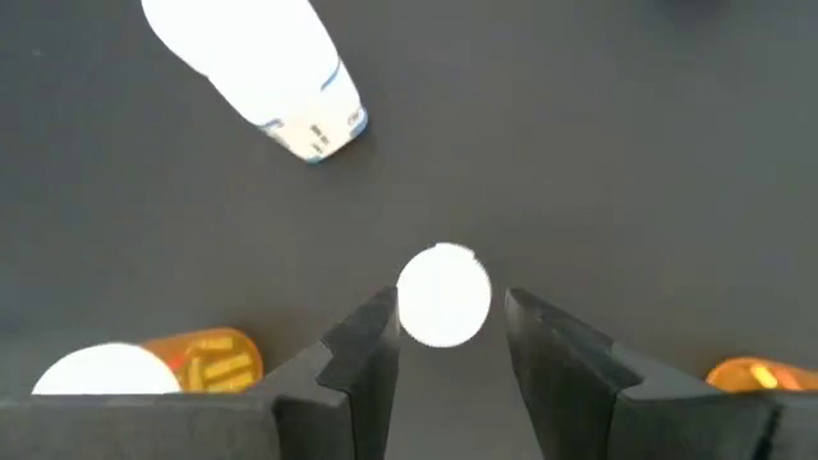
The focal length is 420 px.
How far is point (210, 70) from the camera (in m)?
0.113
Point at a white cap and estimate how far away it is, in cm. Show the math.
Location: (109, 368)
Opposite edges: (49, 368), (169, 368)
Span in pixels = 169 − 49 = 120 px
Real span ≈ 3.7 cm
Depth = focal length × real span / span in pixels = 420 × 3.7 / 120 = 12.9 cm
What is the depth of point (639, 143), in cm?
18.1
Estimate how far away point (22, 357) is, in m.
0.194
